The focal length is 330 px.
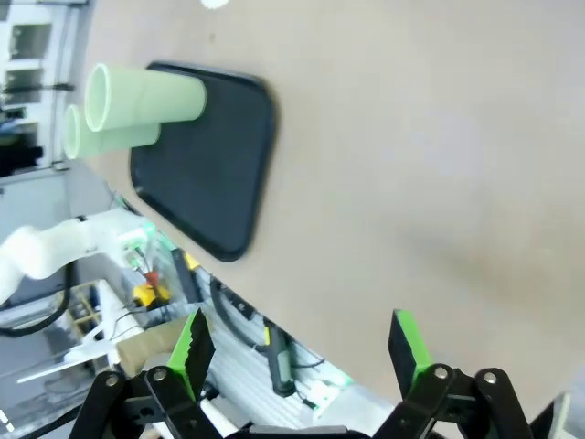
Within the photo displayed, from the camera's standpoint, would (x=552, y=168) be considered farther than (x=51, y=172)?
No

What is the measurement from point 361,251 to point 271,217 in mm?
128

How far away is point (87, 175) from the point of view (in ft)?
9.466

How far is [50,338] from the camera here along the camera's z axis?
2.661 m

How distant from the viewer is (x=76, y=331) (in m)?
2.531

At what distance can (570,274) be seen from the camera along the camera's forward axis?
226mm

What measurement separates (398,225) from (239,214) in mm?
218

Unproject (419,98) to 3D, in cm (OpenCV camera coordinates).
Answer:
(11.5, -12.2, 28.3)

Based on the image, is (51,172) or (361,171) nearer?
(361,171)

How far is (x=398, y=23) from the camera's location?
273 millimetres

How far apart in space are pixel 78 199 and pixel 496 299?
4.030m

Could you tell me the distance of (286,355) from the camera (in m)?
0.633

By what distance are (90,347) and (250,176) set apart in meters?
0.918

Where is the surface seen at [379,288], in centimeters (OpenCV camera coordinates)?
(9.0, 6.6, 35.1)

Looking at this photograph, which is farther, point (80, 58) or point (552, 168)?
point (80, 58)

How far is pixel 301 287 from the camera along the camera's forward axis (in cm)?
41.7

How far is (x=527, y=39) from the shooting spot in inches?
8.13
